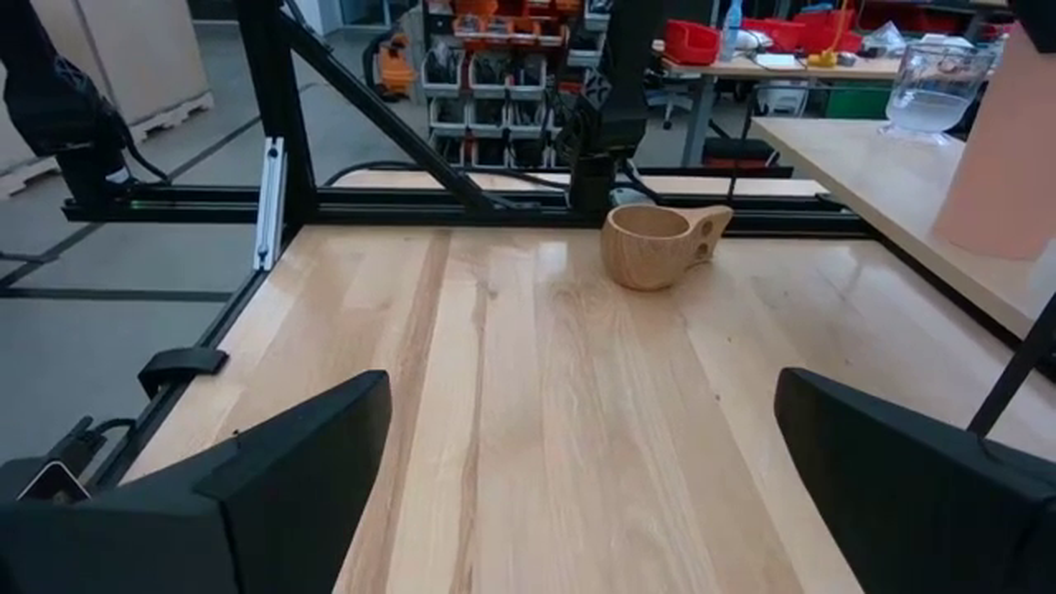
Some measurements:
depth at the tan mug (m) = 0.52
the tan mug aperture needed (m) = 0.08
